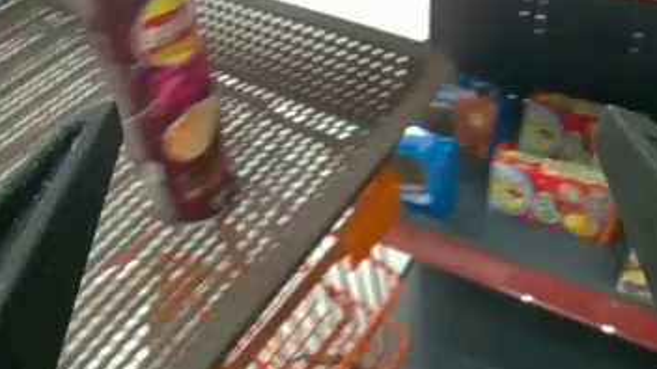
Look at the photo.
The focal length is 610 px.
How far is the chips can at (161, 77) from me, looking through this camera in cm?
roughly 32.0 centimetres

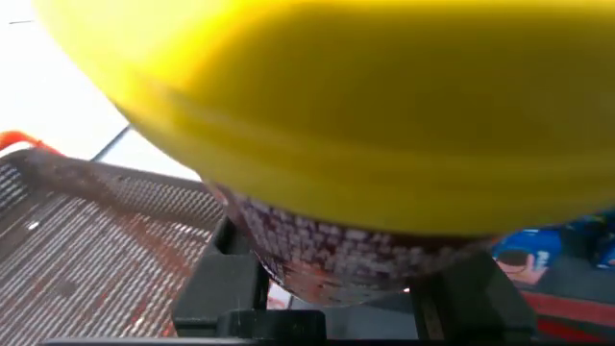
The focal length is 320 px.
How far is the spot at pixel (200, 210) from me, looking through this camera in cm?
roughly 45.0 centimetres

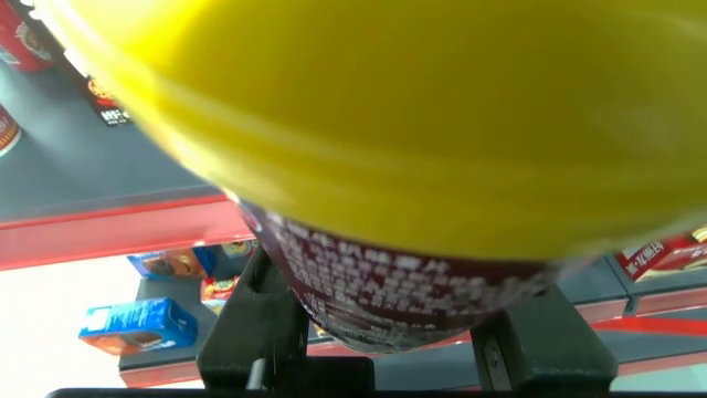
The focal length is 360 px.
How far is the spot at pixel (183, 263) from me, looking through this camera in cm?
roughly 55.3 centimetres

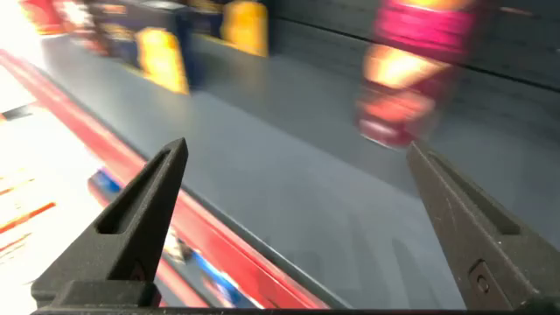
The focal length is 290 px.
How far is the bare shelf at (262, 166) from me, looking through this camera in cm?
roughly 29.1 centimetres

